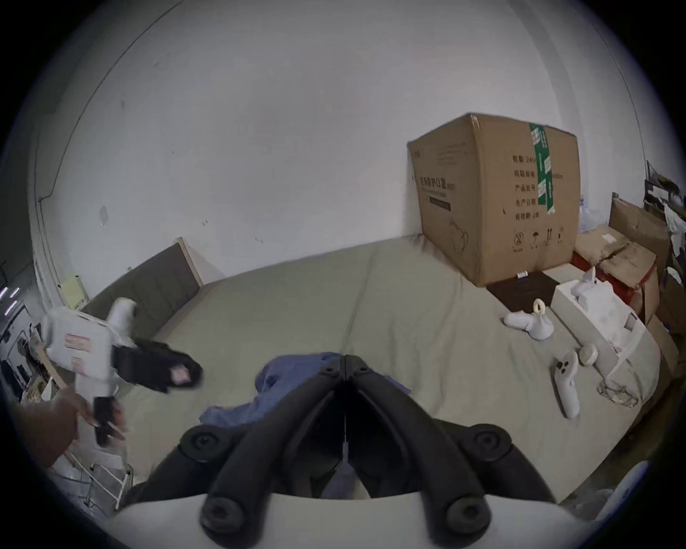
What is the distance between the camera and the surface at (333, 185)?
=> 0.98 metres
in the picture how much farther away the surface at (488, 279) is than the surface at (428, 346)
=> 0.12 metres
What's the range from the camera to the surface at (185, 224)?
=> 1.07 metres
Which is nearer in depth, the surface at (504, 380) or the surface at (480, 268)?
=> the surface at (504, 380)
